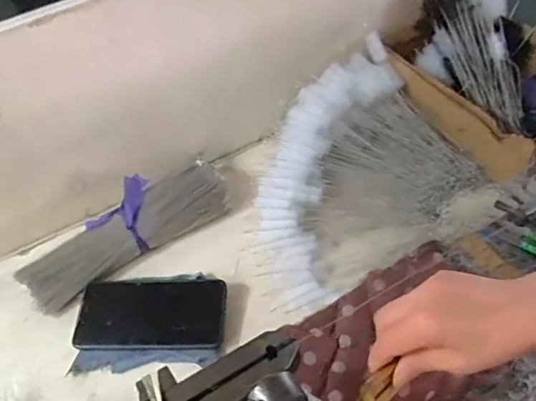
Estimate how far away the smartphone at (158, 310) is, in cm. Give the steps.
Opposite edges: (78, 314), (225, 314)
Actual span across the view ≈ 15.8 cm
Apparent span = 225 − 78 = 147 px
Focal length ≈ 520 px
Distance = focal length × actual span / apparent span = 520 × 15.8 / 147 = 55.9 cm
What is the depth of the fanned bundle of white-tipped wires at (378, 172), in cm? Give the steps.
Opposite edges: (284, 310), (472, 161)
Actual span across the view ≈ 29.6 cm
Apparent span = √((472 − 284)² + (310 − 161)²) = 240 px
Distance = focal length × actual span / apparent span = 520 × 29.6 / 240 = 64.1 cm
